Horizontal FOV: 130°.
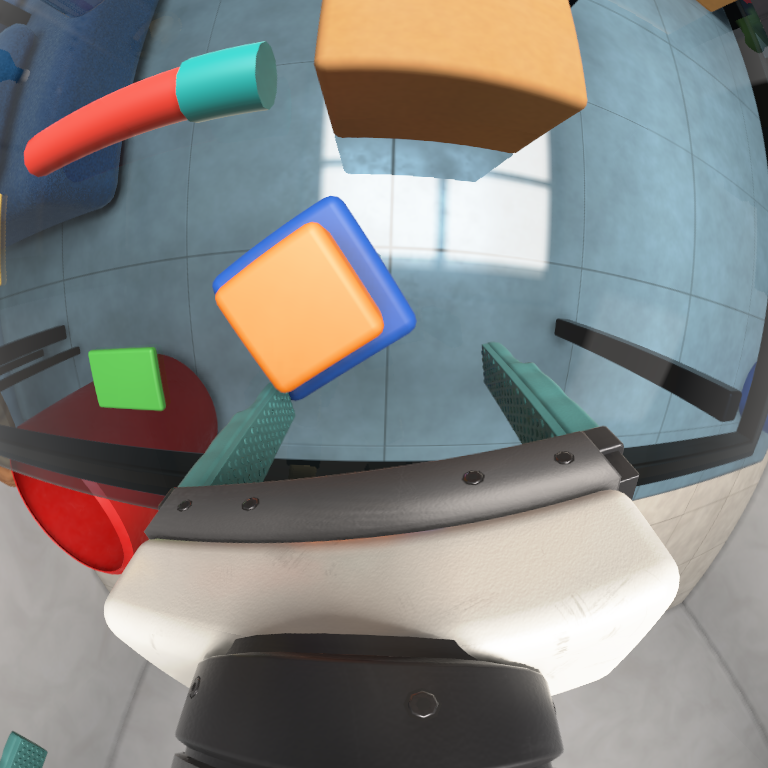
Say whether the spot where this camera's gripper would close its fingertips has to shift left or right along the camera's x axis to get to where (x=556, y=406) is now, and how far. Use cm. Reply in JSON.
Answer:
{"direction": "right", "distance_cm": 5.7}

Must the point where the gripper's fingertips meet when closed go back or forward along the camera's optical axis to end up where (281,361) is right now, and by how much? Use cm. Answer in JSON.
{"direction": "back", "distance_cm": 3.9}

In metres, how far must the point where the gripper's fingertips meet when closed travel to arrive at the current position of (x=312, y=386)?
0.041

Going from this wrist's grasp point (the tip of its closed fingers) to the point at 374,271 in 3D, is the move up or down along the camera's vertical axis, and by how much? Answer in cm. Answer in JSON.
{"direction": "up", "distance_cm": 5.7}

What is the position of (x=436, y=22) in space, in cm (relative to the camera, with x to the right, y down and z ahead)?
(2.1, -14.8, 8.0)

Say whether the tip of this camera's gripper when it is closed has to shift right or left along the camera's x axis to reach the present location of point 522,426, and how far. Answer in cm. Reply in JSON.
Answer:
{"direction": "right", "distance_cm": 5.4}

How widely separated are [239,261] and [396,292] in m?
0.088

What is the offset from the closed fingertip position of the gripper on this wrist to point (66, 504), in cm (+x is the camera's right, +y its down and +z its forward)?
(-89.9, 34.3, 42.7)

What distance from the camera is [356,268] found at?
0.168 m

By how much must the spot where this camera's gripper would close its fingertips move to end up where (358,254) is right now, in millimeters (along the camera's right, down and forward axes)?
(-13, -65, -20)

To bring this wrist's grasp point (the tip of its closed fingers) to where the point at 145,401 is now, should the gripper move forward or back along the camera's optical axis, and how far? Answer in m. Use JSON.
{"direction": "forward", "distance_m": 0.030}

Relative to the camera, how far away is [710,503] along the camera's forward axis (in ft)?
4.474

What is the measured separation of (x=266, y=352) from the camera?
0.474ft

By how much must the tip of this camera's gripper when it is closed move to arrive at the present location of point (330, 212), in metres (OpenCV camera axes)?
(-0.028, -0.087, -0.028)

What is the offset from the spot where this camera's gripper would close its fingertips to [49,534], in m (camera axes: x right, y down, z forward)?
(-0.879, 0.397, 0.324)

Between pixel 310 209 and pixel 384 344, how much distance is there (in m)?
0.084

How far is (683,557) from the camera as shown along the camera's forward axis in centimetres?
154.4

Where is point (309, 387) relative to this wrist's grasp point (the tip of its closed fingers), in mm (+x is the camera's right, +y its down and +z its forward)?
(-43, 3, 5)

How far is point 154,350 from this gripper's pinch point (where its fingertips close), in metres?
0.171

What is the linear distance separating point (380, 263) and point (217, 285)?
91 millimetres
